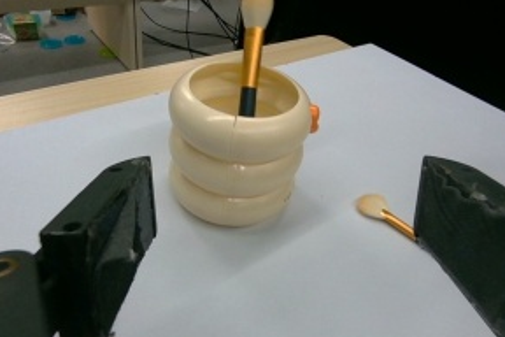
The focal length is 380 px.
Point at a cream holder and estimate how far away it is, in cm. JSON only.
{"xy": [235, 153], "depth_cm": 24.5}
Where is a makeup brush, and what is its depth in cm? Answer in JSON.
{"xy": [256, 2], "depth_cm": 28.1}
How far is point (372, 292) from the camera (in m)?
0.270
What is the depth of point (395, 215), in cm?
33.3
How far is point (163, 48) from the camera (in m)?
2.035
